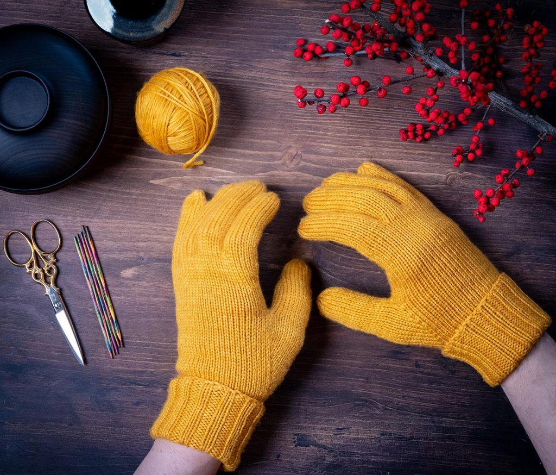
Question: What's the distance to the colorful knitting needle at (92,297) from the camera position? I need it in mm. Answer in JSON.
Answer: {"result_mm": 593}

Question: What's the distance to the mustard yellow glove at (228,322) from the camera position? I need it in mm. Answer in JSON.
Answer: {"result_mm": 535}

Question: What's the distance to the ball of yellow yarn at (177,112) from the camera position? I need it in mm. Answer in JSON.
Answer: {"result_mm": 529}

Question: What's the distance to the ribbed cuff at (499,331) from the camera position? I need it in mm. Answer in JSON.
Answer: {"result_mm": 528}

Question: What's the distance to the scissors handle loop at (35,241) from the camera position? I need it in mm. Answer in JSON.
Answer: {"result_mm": 591}

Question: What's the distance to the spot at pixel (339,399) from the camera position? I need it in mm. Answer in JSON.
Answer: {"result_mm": 596}

